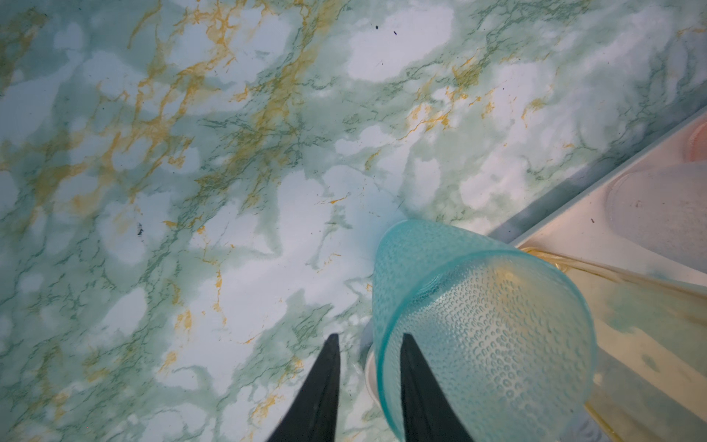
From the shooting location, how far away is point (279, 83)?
177 mm

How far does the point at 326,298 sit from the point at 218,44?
0.189m

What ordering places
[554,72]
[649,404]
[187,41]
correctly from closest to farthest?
[649,404] < [187,41] < [554,72]

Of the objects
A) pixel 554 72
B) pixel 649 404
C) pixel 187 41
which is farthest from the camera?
pixel 554 72

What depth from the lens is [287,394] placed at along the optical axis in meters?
0.205

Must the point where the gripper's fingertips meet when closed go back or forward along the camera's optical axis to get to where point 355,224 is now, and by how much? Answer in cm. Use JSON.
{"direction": "forward", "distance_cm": 9.9}

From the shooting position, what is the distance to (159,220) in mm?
181

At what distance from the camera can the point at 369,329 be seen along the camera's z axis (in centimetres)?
20.4

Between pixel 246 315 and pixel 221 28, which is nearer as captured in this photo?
pixel 221 28

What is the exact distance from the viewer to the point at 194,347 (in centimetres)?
19.4

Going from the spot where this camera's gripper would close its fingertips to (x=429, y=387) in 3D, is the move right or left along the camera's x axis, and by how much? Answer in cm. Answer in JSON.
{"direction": "right", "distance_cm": 1.7}

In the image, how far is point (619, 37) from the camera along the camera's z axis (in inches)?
7.56

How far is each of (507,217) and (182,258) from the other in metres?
0.255

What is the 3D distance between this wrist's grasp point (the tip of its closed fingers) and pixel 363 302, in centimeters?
10.9

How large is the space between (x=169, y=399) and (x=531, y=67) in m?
0.374

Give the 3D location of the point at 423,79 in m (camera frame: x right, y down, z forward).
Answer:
(0.040, -0.087, 0.185)

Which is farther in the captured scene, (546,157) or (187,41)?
(546,157)

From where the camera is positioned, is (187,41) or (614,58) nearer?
(187,41)

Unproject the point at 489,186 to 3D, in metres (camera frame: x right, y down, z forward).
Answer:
(0.096, -0.014, 0.198)

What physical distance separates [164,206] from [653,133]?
38.9 centimetres

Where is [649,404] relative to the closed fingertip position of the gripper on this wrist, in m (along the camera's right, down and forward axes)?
(0.110, 0.023, 0.003)

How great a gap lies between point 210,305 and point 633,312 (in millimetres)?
257

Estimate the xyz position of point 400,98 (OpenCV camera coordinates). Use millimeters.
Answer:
(24, -74, 185)

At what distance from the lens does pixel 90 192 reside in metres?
0.175

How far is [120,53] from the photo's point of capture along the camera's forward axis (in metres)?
0.167

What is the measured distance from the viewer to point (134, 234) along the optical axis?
181 mm

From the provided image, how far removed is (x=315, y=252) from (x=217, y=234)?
0.074 meters
